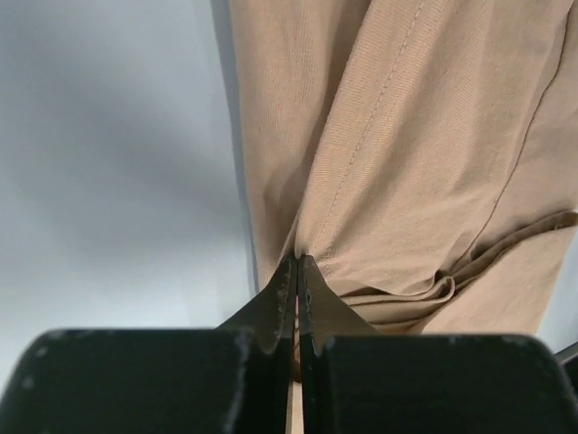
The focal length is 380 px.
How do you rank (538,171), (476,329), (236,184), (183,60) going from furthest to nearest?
(476,329), (538,171), (236,184), (183,60)

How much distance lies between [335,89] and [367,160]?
30 millimetres

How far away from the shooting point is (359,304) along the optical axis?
184 millimetres

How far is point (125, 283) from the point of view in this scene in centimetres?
13.9

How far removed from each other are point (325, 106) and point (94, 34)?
0.231 ft

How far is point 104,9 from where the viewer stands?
0.320ft

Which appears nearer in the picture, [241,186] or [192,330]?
[192,330]

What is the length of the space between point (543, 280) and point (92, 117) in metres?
0.287

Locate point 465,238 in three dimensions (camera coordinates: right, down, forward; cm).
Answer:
(9.5, 1.1, 19.8)

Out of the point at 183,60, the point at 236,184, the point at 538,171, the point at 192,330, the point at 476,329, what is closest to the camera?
the point at 192,330

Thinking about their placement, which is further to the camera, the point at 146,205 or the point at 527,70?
the point at 527,70

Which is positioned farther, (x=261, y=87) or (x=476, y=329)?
(x=476, y=329)

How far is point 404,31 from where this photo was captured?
121mm

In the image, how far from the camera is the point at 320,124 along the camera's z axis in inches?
5.16

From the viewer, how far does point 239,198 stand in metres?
0.141

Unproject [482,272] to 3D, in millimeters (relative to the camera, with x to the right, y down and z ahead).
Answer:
(113, 32, 214)

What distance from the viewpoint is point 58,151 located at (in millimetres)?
110

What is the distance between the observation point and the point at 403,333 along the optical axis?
200 millimetres

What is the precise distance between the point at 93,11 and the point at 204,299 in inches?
4.18

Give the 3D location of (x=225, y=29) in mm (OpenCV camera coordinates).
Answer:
(-19, -55, 111)

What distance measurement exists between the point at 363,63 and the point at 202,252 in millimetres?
89

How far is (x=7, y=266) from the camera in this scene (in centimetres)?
11.8

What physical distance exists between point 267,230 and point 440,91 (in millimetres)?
83
